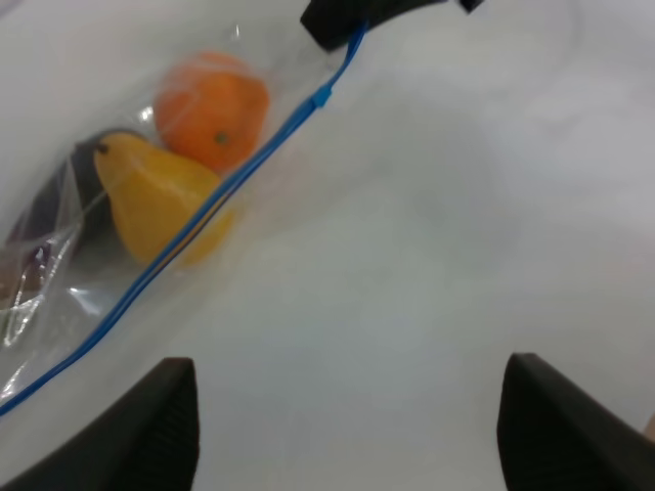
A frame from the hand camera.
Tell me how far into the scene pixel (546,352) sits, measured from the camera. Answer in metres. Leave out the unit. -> 0.357
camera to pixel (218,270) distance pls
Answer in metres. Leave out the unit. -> 0.405
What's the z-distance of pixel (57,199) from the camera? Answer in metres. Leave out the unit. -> 0.429
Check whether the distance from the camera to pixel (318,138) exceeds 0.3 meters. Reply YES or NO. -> YES.
